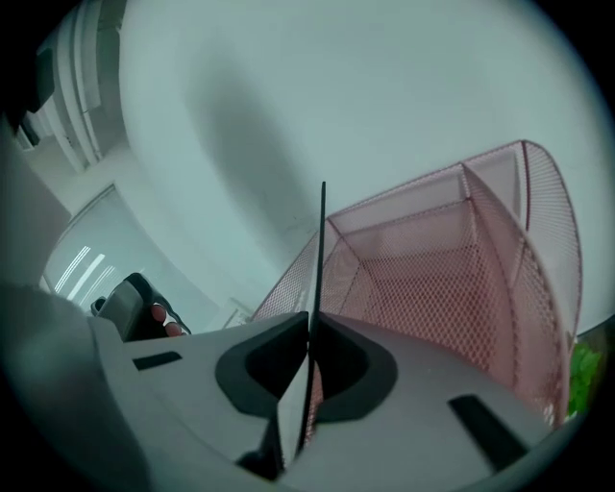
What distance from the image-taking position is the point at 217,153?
300 millimetres

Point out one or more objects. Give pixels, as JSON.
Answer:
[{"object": "notebook", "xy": [318, 250]}]

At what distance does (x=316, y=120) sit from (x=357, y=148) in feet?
0.241

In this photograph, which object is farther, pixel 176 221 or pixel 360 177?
pixel 176 221

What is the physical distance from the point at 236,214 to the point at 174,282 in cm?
101.7

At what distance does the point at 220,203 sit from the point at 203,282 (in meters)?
0.917

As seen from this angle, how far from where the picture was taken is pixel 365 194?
0.220 meters

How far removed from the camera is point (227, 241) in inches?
24.88

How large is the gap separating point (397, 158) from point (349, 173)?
0.074 meters

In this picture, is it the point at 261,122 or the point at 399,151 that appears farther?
the point at 261,122

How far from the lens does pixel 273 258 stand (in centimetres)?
51.1

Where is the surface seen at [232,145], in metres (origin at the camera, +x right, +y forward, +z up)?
(-0.169, 0.268, 0.217)

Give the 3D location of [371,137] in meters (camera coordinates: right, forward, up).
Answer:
(0.085, 0.161, 0.141)

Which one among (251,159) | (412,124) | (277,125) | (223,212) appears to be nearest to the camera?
(412,124)

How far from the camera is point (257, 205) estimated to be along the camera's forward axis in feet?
1.203

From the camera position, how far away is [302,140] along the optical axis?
206mm

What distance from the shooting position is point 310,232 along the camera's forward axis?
13.35 inches

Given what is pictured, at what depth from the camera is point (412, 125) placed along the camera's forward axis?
0.126 m
